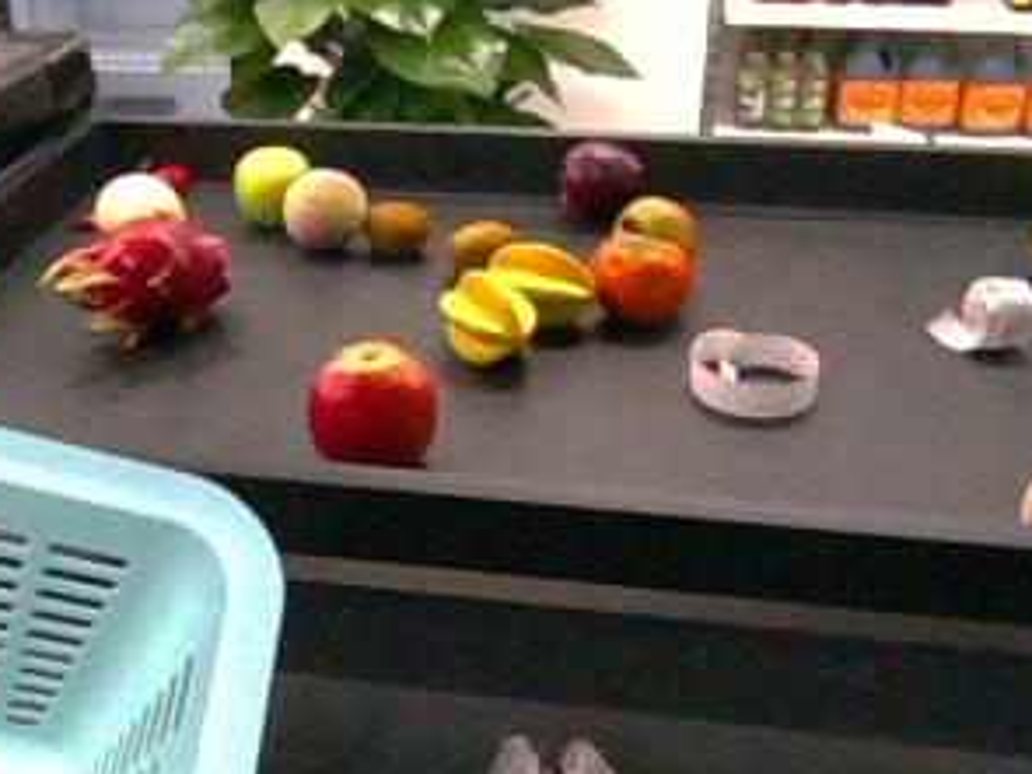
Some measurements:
> If you cut out the tape roll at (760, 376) and the red apple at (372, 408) and pasted them in a row reversing their left-to-right order, which would be leftmost, the tape roll or the red apple?
A. the red apple
B. the tape roll
B.
> Which way should the gripper drift, left or right, to bump into the tape roll?
A. left
B. right
B.
> With the camera turned upside down around its lens axis, which side of the dragon fruit at (155, 278) would the red apple be on, left or right?
A. left
B. right
A.
